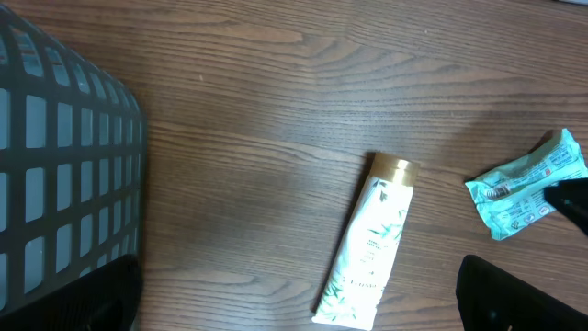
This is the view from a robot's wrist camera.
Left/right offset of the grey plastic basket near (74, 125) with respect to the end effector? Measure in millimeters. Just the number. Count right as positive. -133
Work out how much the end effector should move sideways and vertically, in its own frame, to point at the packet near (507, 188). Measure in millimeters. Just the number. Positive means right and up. (253, -106)
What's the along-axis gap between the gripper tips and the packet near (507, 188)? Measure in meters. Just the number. 0.234
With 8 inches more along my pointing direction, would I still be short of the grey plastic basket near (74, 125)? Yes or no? No.
